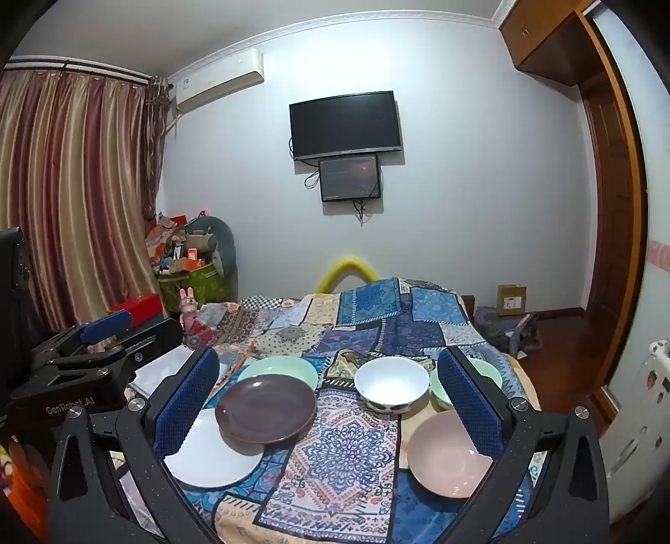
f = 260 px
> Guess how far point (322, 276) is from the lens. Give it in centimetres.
189.1 centimetres.
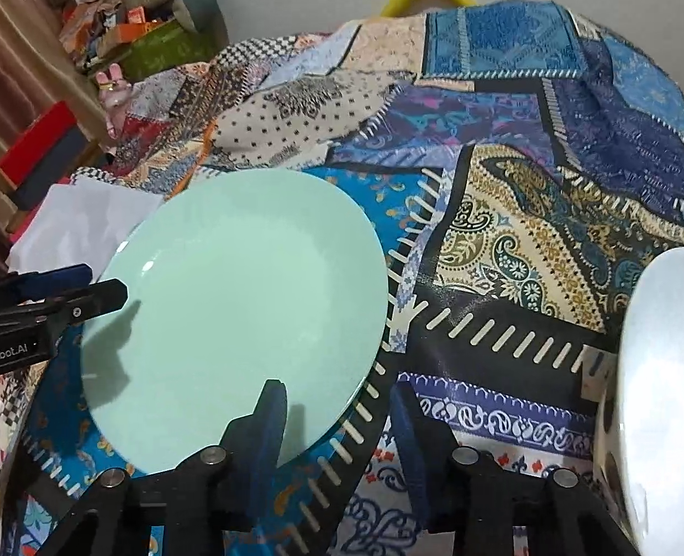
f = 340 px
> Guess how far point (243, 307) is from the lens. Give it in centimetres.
17.4 centimetres.
